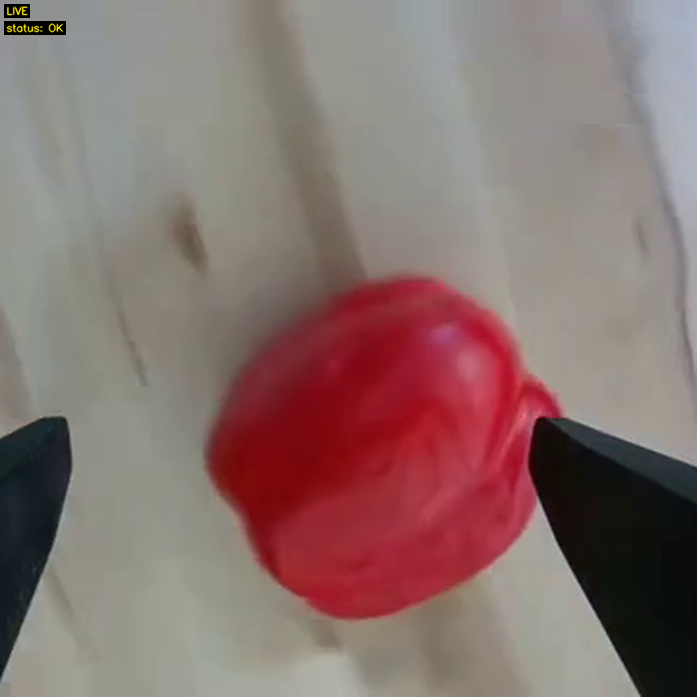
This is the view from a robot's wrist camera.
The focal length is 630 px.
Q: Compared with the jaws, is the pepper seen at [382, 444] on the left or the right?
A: right
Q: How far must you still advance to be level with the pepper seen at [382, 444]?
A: 43 millimetres
